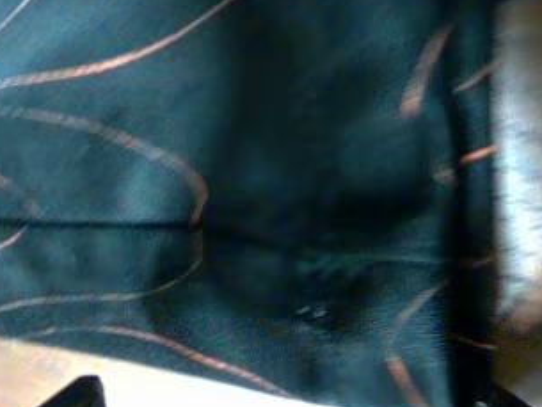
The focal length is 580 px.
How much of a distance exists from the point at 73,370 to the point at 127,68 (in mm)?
89

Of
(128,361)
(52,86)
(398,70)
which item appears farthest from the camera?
(128,361)

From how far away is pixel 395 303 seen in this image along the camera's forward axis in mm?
81

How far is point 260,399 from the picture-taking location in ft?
0.389

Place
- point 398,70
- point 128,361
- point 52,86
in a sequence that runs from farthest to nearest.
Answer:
point 128,361, point 52,86, point 398,70

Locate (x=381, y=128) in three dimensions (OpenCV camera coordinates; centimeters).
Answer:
(1.3, -0.9, 6.9)

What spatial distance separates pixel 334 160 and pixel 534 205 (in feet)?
0.085

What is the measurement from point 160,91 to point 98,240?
34 millimetres

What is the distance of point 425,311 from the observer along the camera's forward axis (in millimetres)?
80

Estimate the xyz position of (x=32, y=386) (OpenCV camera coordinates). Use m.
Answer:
(-0.063, 0.049, 0.153)

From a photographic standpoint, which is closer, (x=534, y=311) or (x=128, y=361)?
(x=534, y=311)

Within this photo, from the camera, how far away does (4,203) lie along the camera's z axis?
0.348 ft

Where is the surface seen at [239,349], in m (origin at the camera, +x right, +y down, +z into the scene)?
(-0.005, 0.025, 0.098)

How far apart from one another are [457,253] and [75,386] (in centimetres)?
5.9

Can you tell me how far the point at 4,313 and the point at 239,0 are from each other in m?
0.090

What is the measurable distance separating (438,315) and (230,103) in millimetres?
41

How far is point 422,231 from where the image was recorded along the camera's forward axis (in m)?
0.075

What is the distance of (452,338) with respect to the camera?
0.082m

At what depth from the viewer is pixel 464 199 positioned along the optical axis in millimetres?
71

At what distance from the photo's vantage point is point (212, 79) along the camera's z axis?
0.246 feet

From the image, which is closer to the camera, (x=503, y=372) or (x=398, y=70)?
(x=398, y=70)

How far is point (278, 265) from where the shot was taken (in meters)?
0.087
